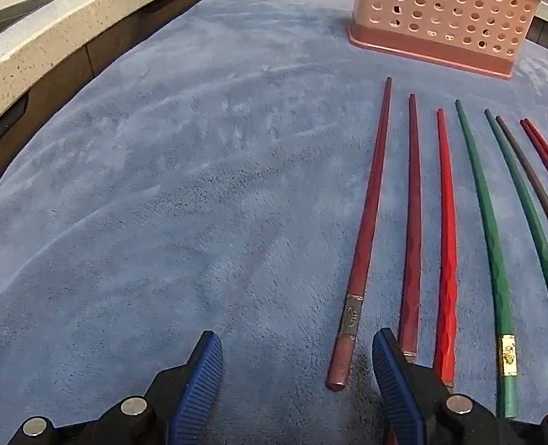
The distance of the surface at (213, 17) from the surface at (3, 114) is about 25.1 cm.
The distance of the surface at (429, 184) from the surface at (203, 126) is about 14.3 cm.
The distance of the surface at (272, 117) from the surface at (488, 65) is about 25.4 cm.
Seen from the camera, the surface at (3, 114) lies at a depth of 22.6 cm.
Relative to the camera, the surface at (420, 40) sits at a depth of 29.3 cm.
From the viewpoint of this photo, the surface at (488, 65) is 29.8 cm away.
